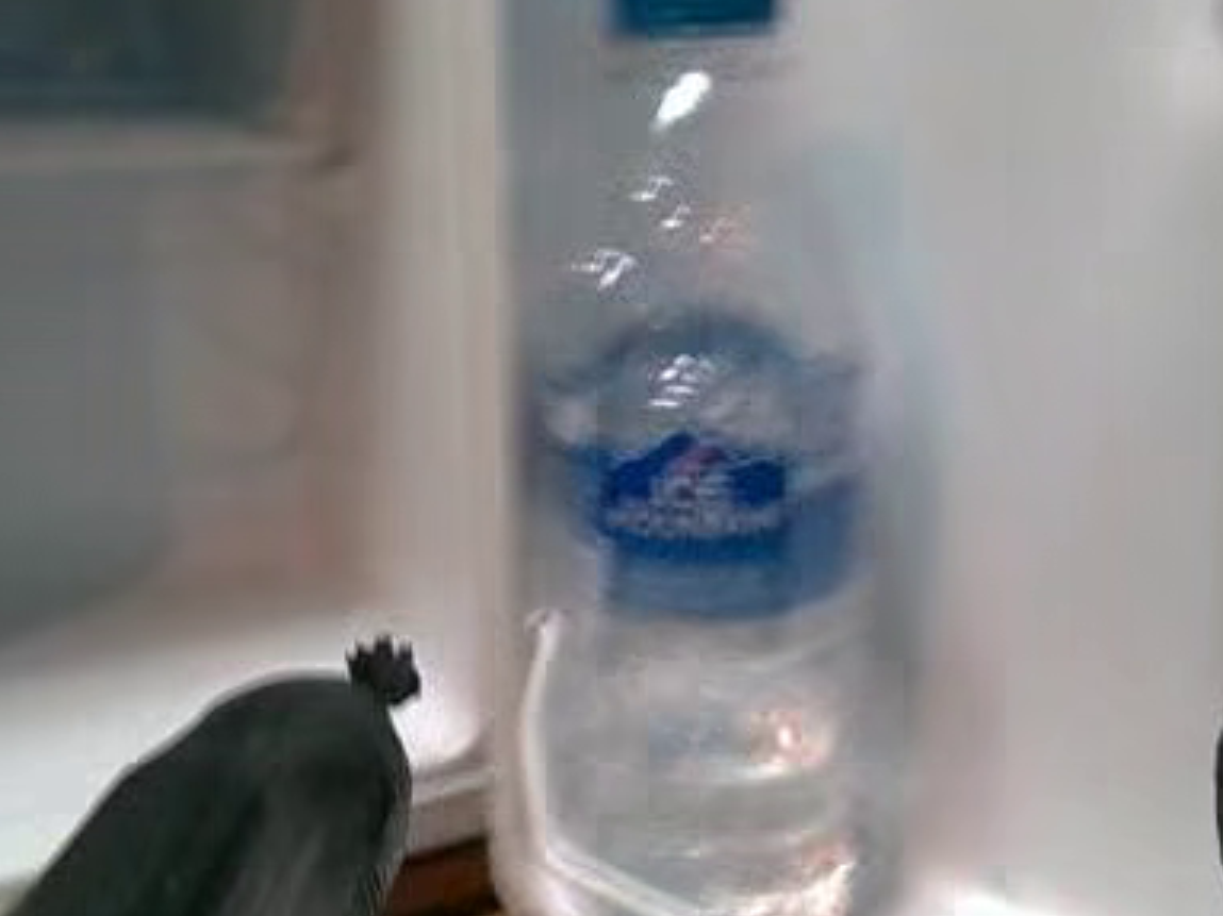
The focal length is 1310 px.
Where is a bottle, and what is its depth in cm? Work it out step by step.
Location: (704, 410)
Endpoints: (552, 463), (858, 453)
Apparent span = √((858 − 552)² + (463 − 453)²) = 306 px
Physical span ≈ 6.3 cm
Depth = focal length × physical span ÷ apparent span = 1310 × 6.3 ÷ 306 = 27.0 cm
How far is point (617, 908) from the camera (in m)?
0.309
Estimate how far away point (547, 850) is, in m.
0.318
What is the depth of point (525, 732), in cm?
31.3
